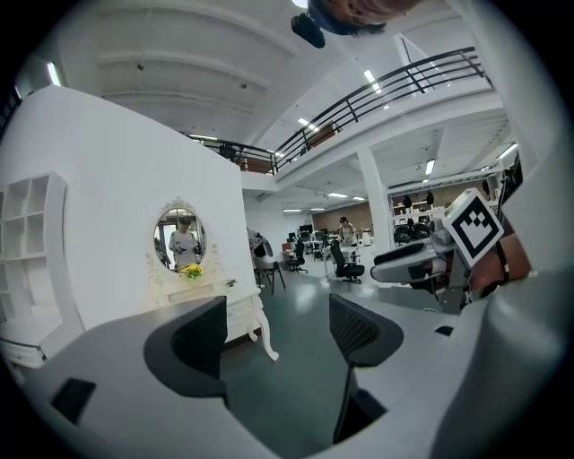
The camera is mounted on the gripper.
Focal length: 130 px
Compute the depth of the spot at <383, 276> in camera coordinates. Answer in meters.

about 0.2m

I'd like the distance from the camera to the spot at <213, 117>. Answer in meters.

about 3.6m

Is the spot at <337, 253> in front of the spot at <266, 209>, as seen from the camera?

yes

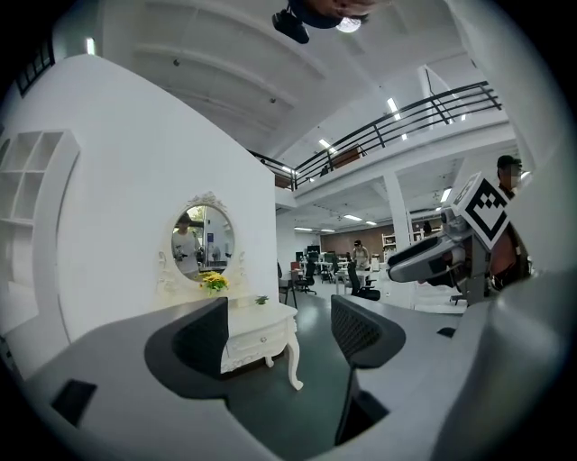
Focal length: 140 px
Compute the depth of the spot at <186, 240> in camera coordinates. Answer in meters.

about 0.8m

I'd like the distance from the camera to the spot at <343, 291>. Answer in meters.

about 3.6m

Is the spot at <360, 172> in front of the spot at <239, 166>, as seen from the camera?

no

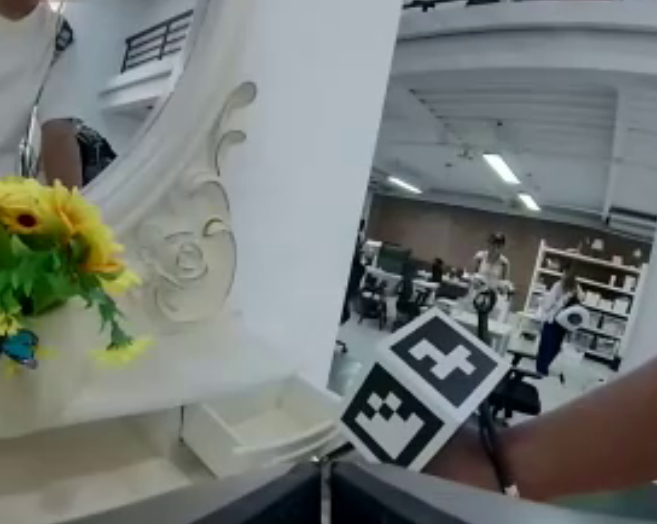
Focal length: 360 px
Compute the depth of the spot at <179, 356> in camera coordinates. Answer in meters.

about 0.4m

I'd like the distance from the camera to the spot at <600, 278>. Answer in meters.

about 4.7m

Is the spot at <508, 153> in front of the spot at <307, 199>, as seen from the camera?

no

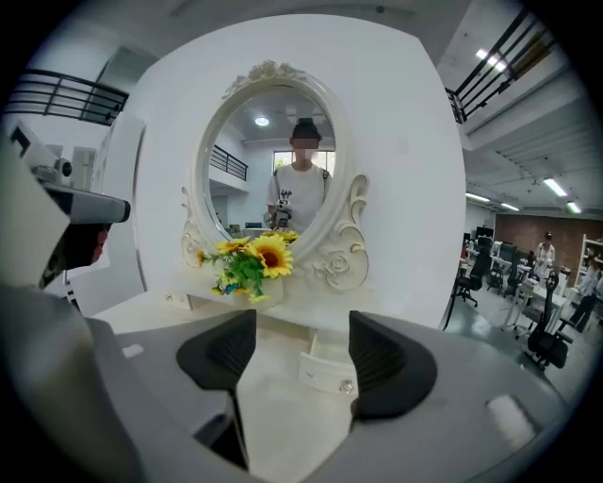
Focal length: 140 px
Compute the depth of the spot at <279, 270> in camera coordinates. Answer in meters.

about 0.3m

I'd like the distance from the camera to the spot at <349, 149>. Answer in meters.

about 0.3m

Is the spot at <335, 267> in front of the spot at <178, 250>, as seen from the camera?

yes

